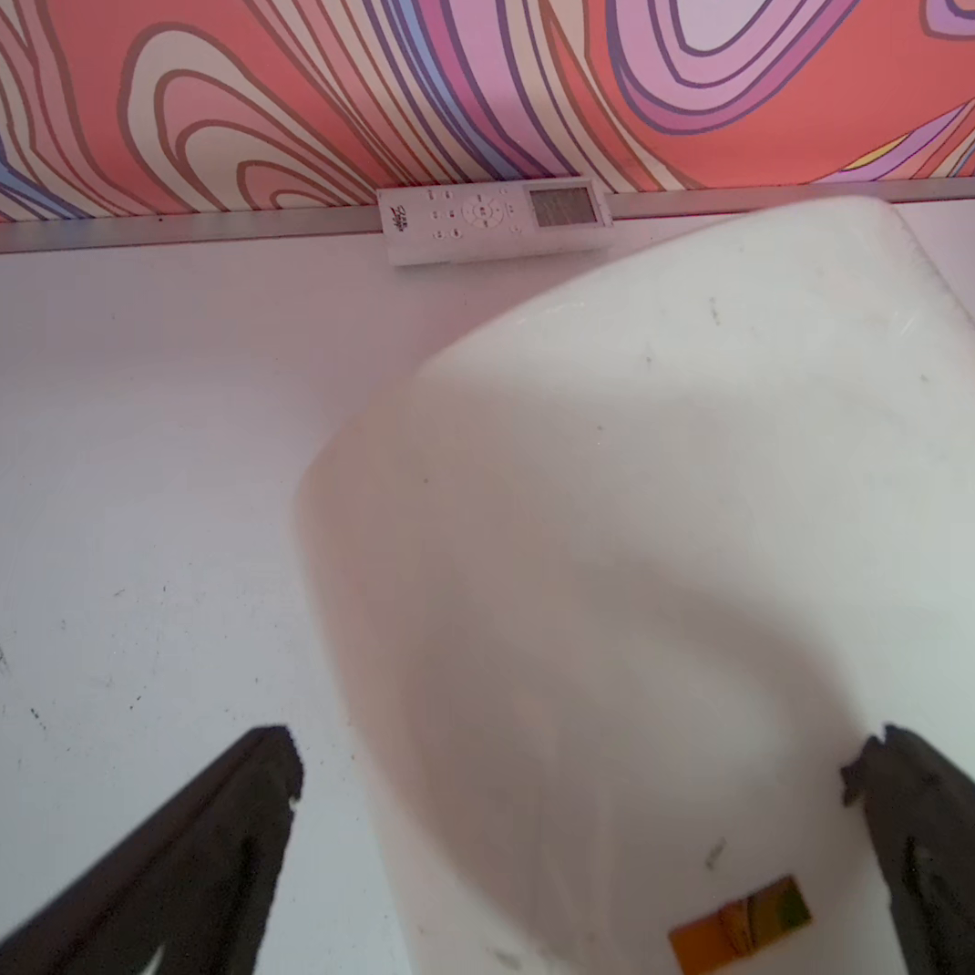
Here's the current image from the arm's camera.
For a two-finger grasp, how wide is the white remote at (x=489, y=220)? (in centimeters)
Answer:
5 cm
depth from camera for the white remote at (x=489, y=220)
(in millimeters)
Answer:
401 mm
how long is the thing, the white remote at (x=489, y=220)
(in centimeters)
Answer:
15 cm
